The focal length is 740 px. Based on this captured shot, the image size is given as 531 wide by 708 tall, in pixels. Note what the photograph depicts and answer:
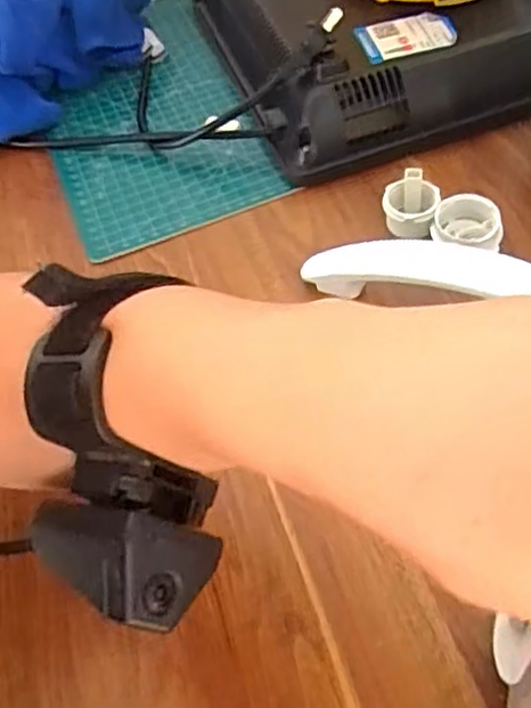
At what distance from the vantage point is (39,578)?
0.36 metres

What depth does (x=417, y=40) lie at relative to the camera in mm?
469

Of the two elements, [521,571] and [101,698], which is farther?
[101,698]

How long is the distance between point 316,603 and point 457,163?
0.30 meters

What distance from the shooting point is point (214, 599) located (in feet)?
1.12

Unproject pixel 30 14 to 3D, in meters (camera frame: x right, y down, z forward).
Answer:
(-0.179, -0.260, 0.560)

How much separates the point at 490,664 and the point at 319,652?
0.07 meters

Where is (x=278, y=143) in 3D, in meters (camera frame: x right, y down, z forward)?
(0.009, -0.144, 0.494)

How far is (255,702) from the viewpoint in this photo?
31.7cm

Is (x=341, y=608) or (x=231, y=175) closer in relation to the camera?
(x=341, y=608)

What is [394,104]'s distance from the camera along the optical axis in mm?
478

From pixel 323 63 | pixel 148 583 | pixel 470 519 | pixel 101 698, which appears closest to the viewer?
pixel 470 519

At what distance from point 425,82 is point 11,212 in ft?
1.00

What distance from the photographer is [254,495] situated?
0.37 meters

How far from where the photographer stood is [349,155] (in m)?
0.48

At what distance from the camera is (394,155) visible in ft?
1.59

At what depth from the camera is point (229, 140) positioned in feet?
1.68

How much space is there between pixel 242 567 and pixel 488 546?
216 millimetres

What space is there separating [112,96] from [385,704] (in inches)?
18.57

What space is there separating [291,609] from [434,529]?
0.649 feet

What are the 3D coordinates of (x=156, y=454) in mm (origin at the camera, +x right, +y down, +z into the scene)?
(-32, 29, 232)

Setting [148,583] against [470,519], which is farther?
[148,583]

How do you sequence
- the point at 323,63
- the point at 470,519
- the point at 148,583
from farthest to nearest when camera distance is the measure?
the point at 323,63 > the point at 148,583 > the point at 470,519
